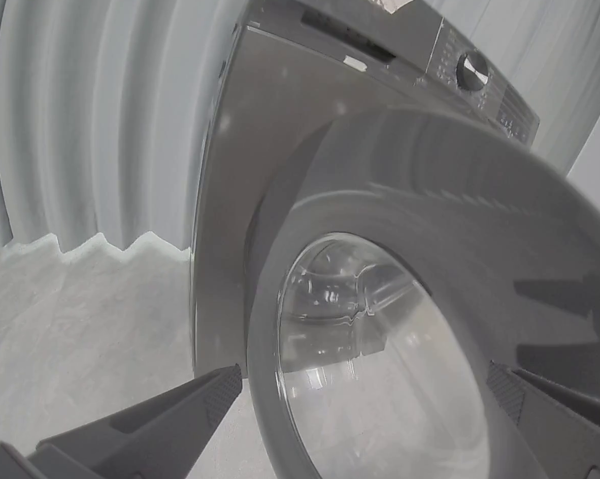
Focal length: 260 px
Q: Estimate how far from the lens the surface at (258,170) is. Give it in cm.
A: 31.9 centimeters
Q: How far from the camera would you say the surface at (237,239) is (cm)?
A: 37.3 centimeters
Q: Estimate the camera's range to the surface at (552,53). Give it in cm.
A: 79.2 centimeters
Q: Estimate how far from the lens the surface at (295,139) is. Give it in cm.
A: 30.6 centimeters
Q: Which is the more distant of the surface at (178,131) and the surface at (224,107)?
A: the surface at (178,131)
